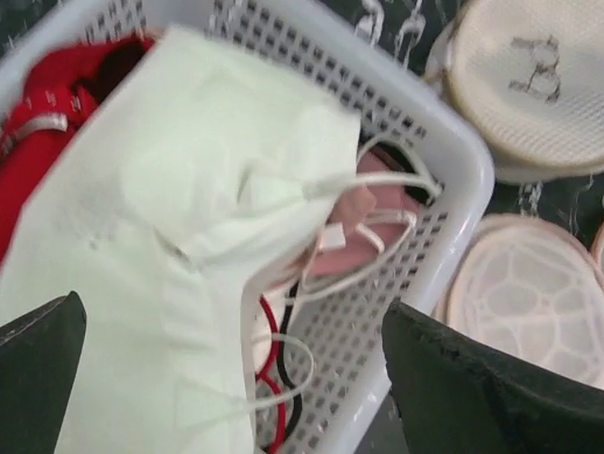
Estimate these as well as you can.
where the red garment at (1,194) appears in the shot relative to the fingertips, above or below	Above.
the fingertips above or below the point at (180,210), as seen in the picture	Below.
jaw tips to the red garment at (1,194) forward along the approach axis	0.09 meters.
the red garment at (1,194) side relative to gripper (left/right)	Left.
